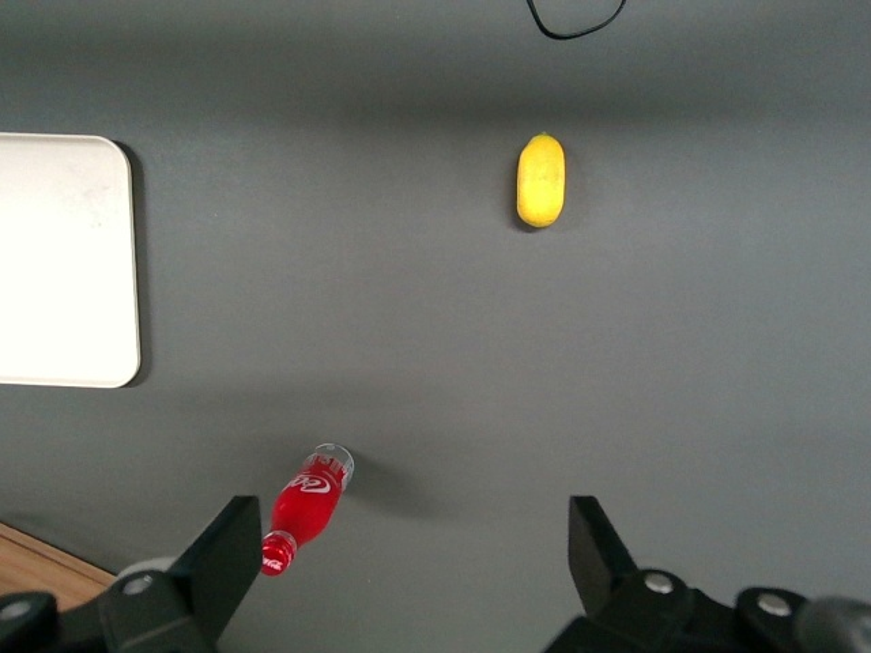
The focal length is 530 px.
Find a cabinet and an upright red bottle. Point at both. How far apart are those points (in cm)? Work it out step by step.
Cabinet: pixel (42, 565), depth: about 59.8 cm
Upright red bottle: pixel (306, 506), depth: about 46.3 cm
Gap across the image: about 35.8 cm
Depth gap = 59.8 - 46.3 = 13.5 cm
Distance = sqrt(gap across the image^2 + depth gap^2) = sqrt(35.8^2 + 13.5^2) = 38.3 cm
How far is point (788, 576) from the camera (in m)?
0.595
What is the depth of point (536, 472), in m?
0.584
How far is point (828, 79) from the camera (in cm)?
52.2
